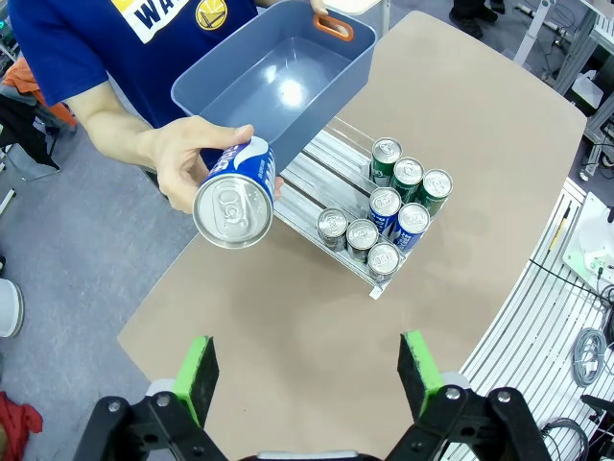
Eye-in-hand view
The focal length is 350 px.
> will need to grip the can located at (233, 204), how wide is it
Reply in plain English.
The physical width of the can located at (233, 204) comes out to 4.8 cm.
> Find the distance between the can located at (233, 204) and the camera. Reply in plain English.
The distance between the lens and the can located at (233, 204) is 21.3 cm.
